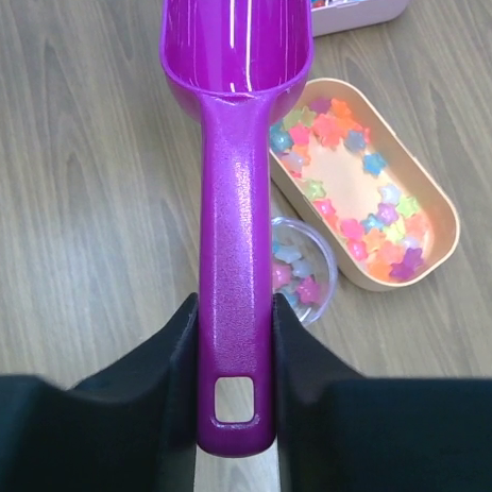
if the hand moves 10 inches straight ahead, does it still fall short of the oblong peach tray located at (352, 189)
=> no
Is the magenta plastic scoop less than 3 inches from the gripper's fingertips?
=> no
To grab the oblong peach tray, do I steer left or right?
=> right
